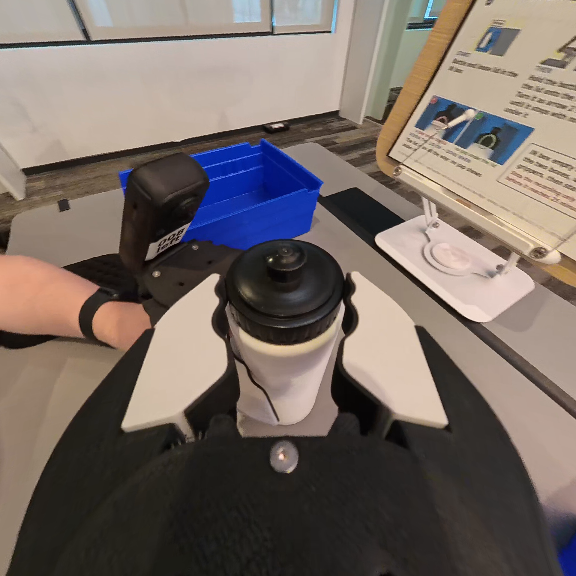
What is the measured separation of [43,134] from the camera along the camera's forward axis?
6.378ft

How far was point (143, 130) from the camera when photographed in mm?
2256

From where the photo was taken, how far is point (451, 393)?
2.64 inches

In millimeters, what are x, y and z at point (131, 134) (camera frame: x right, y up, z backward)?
(-1440, 1415, -2229)

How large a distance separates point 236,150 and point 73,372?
0.456 metres

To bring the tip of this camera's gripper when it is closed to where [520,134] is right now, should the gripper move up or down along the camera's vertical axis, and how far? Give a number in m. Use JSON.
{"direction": "up", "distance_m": 0.154}

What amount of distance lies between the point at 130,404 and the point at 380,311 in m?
0.089

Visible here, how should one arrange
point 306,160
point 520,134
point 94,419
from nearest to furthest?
point 94,419 < point 520,134 < point 306,160

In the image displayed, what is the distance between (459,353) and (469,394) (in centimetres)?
31.5

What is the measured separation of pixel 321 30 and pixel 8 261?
138.08 inches

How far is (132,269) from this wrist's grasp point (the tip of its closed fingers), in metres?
0.136

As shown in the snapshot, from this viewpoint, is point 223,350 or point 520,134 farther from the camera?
point 520,134

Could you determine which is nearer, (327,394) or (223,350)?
(223,350)

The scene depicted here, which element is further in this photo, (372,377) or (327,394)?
(327,394)

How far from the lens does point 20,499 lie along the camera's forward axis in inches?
8.90

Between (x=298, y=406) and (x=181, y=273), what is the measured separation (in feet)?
0.471

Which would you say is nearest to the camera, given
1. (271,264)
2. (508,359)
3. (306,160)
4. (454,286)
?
(271,264)

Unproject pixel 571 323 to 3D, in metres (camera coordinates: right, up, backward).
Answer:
(0.414, -0.052, -0.353)

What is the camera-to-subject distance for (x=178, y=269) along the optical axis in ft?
0.636

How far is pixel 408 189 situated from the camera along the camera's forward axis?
1.992m

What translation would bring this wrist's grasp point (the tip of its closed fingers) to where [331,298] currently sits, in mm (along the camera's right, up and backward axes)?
(23, -11, 26)

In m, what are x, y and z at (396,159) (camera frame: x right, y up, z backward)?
(0.158, 0.189, -0.354)

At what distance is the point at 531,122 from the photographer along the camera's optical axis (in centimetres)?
24.4

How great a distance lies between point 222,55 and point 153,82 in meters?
0.665

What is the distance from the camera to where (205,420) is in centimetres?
6.8

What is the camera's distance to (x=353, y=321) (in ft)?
0.313

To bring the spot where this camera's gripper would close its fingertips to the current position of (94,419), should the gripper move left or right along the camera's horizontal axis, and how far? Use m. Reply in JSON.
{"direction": "left", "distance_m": 0.047}
